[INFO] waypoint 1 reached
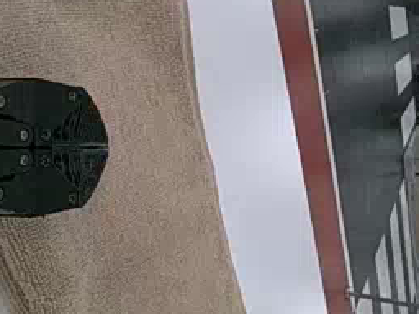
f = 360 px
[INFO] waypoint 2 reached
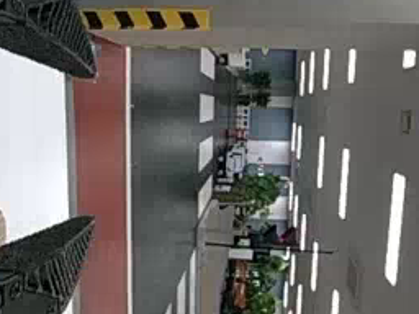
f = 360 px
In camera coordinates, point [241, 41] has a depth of 244 centimetres.
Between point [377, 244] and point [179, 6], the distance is 406 centimetres.
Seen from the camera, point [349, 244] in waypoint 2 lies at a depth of 591 centimetres.
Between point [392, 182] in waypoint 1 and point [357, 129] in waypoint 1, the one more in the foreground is point [357, 129] in waypoint 1.
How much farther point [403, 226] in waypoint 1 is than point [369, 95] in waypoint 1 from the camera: 129 centimetres.
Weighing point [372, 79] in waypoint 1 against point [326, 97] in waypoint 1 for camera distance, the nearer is point [326, 97] in waypoint 1.
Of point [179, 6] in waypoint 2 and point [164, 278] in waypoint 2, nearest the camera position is point [179, 6] in waypoint 2.
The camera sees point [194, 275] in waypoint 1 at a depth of 31 centimetres.
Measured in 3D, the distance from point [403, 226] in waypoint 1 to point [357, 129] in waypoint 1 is 271 centimetres.
